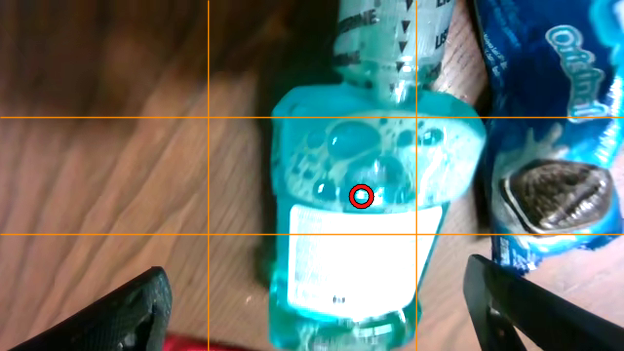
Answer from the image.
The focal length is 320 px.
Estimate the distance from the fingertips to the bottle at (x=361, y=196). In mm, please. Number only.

35

